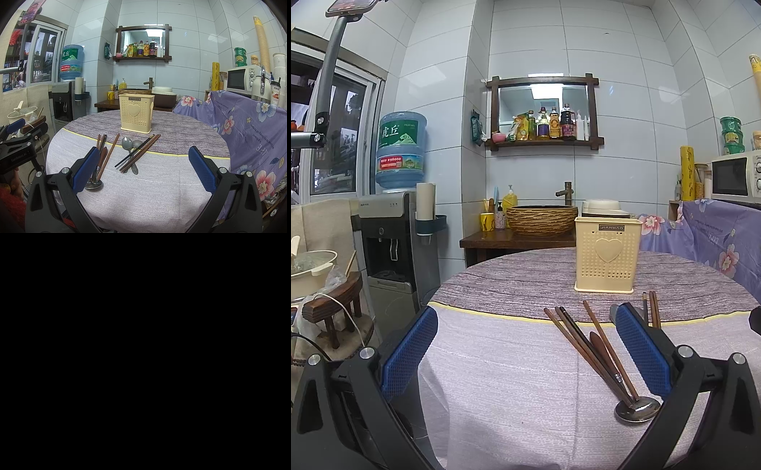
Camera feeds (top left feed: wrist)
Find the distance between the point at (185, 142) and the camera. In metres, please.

roughly 0.382 metres

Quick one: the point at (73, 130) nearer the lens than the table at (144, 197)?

no

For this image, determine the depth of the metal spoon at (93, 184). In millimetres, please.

roughly 179 millimetres

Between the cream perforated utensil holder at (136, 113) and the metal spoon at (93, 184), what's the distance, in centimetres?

roughly 31.6 centimetres

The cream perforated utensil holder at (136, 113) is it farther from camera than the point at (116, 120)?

no

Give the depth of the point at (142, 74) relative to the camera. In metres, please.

roughly 1.374 metres

